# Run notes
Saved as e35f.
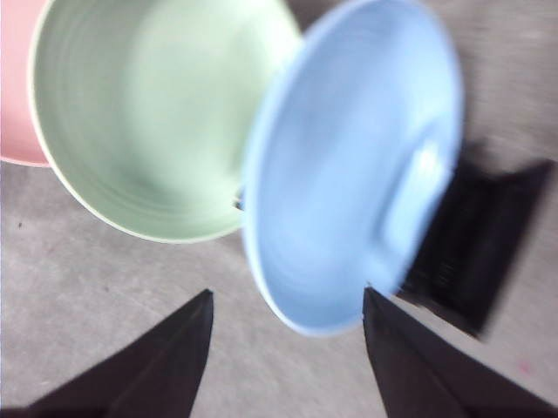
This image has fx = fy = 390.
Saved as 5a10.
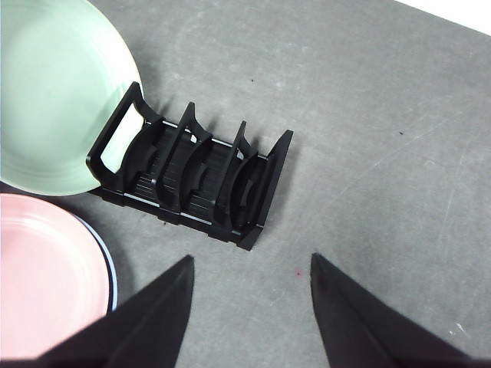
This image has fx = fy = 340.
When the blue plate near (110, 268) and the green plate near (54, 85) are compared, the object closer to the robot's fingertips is the blue plate.
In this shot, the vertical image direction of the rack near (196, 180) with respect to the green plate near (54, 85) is down.
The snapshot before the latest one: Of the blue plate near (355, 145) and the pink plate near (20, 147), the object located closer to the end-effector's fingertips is the blue plate.
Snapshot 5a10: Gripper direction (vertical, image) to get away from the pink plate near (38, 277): up.
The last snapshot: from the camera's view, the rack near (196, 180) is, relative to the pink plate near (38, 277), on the right.
